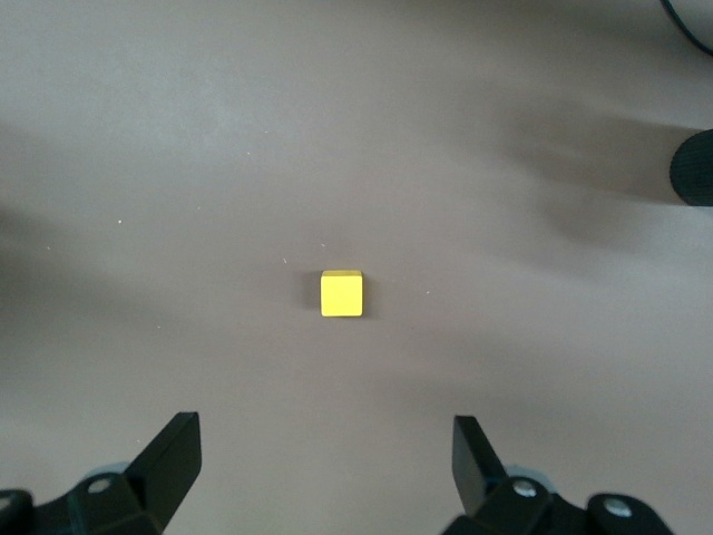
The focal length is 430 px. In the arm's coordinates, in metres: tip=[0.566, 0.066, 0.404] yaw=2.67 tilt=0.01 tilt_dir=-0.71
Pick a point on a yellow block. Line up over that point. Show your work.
Yellow block: at (342, 292)
Where the gripper would land: (349, 285)
Offset right in the image ≈ -0.009 m
Offset up in the image ≈ -0.009 m
Image right, in the arm's axes = (cos(yaw), sin(yaw)) = (cos(2.67), sin(2.67)) = (-0.891, 0.454)
Image up, in the arm's axes = (-sin(yaw), cos(yaw)) = (-0.454, -0.891)
Move = offset right × image right + offset up × image up = -0.009 × (-0.891, 0.454) + (-0.009) × (-0.454, -0.891) = (0.012, 0.004) m
Target = tip + move = (0.566, 0.066) + (0.012, 0.004) = (0.578, 0.070) m
Length of the move = √(0.012² + 0.004²) = 0.013 m
Lined up already (within 0.02 m)? 0.013 < 0.02, so yes
